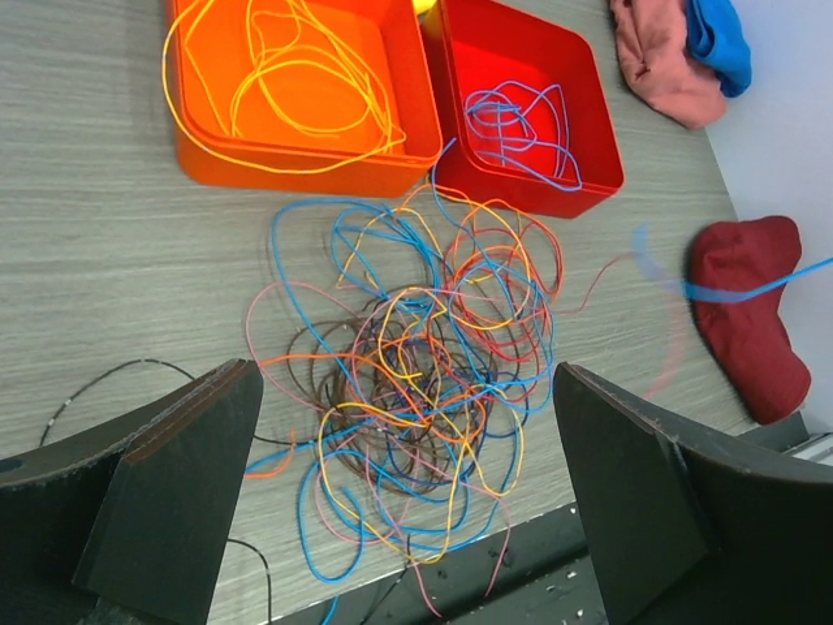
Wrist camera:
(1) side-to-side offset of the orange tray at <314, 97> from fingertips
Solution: Left 7.8 centimetres
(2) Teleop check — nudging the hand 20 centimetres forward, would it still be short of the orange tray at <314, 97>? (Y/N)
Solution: Y
